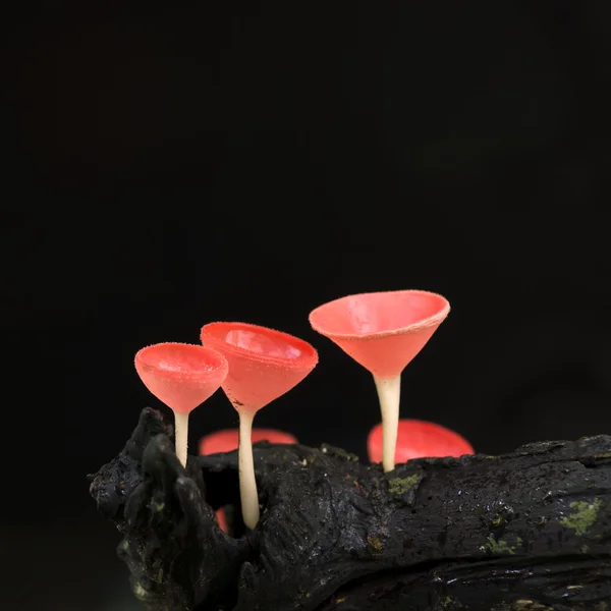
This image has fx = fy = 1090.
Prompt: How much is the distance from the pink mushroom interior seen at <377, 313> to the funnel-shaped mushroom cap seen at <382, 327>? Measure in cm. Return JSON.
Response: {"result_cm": 0.3}

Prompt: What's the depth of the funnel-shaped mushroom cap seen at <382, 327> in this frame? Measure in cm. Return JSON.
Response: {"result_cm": 20.4}

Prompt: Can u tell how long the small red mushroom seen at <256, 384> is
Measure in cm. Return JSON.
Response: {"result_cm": 3.4}

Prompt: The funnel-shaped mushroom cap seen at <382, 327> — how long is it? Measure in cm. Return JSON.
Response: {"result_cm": 2.3}

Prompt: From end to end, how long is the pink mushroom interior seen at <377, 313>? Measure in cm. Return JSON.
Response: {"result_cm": 2.6}

